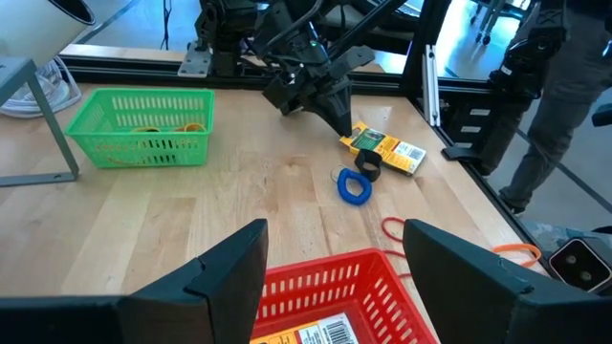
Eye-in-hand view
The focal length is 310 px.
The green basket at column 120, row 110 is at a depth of 42.3 centimeters.
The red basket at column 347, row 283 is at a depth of 25.7 centimeters.
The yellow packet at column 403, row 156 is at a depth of 44.4 centimeters.
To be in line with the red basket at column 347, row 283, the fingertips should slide 2.2 centimeters to the right.
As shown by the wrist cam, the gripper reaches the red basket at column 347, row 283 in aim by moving down.
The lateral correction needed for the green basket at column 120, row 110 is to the left.
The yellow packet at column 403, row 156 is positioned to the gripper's right.
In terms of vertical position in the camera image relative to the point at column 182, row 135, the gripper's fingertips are further down.
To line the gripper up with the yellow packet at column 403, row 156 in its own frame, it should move 12.4 centimeters to the right and 7.1 centimeters down.
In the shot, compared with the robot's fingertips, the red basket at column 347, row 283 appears lower.
